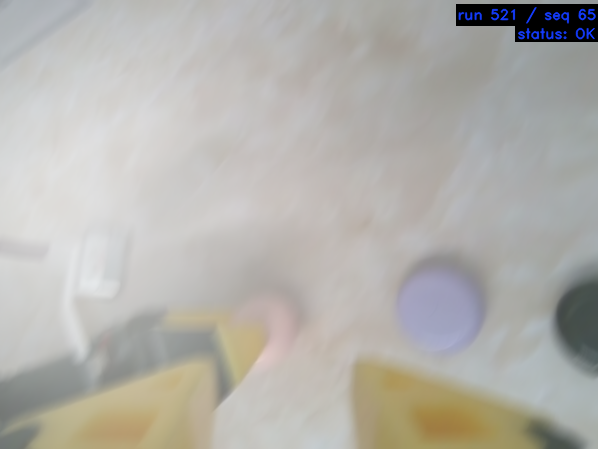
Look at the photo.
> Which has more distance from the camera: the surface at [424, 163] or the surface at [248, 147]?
The surface at [248, 147].
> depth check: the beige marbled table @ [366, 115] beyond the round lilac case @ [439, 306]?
Yes.
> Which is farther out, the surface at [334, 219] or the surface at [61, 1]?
The surface at [61, 1].
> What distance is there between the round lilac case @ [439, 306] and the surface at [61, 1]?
0.571m.
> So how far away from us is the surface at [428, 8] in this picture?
0.299m.
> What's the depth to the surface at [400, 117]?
0.295m.
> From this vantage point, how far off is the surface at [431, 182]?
0.279m.
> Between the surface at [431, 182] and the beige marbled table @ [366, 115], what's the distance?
0.068m.
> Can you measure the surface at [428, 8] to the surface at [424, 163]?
0.113m.
